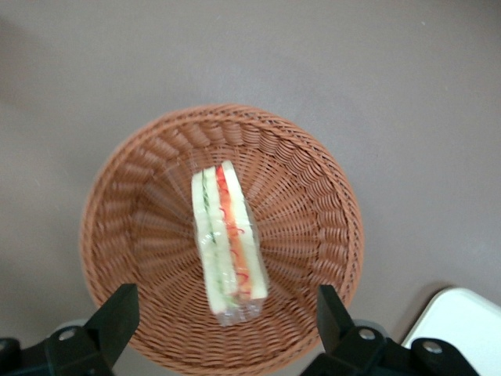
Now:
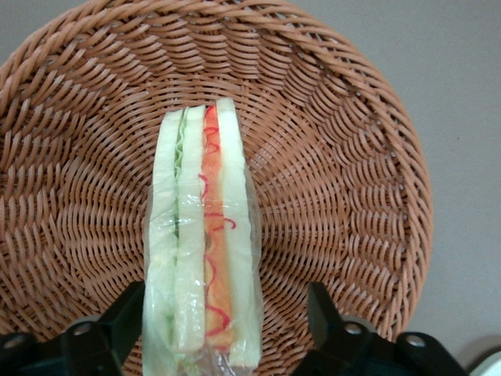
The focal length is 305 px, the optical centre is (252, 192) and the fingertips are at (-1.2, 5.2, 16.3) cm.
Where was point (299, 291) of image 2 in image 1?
[293, 272]
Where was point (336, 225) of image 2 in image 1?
[308, 225]
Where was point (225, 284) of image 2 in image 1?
[243, 261]
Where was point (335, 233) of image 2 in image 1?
[309, 230]
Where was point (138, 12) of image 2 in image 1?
[172, 127]
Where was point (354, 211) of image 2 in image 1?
[318, 214]
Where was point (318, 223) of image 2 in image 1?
[297, 225]
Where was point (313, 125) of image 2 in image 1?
[282, 165]
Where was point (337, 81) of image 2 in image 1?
[287, 142]
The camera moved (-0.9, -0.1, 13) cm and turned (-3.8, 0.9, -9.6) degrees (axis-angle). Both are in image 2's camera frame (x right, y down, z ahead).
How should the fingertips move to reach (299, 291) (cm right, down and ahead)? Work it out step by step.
In image 1: (293, 272)
Lens distortion: small
With the camera's turn undone = (293, 272) rotated by (3.8, -0.9, 9.6) degrees = (276, 256)
Parallax in y = 256 - 291 = -35 px
Pixels from centre = 256 - 192 = 64 px
Depth = (focal length * move down - pixels from centre * move ahead) / parallax = (305 * (-0.1) - 64 * 13) / (-35) = (-30.5 - 832) / (-35) = -862.5 / (-35) = 24.6 cm
Right of the camera = (x - centre x) * depth / focal length = (299 - 252) * 24.6 / 305 = 3.8 cm
Down from the camera = (y - centre y) * depth / focal length = (291 - 192) * 24.6 / 305 = 8.0 cm
From the fingertips = (right, down, depth) - fingertips = (3.8, 8.0, 24.6) - (-1.2, 5.2, 16.3) = (5.0, 2.8, 8.3) cm
Would closing now pinch that exact spot? no
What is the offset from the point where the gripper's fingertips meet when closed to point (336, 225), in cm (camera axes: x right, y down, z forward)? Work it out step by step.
In image 1: (308, 225)
Lens distortion: small
With the camera's turn undone = (308, 225) rotated by (3.8, -0.9, 9.6) degrees = (298, 213)
Parallax in x = 298 - 336 = -38 px
Pixels from centre = 298 - 252 = 46 px
Depth = (focal length * move right - pixels from centre * move ahead) / parallax = (305 * (-0.9) - 46 * 13) / (-38) = (-274.5 - 598) / (-38) = -872.5 / (-38) = 23.0 cm
Right of the camera = (x - centre x) * depth / focal length = (336 - 252) * 23.0 / 305 = 6.3 cm
Down from the camera = (y - centre y) * depth / focal length = (225 - 192) * 23.0 / 305 = 2.5 cm
From the fingertips = (right, down, depth) - fingertips = (6.3, 2.5, 23.0) - (-1.2, 5.2, 16.3) = (7.5, -2.7, 6.7) cm
Would closing now pinch that exact spot? no
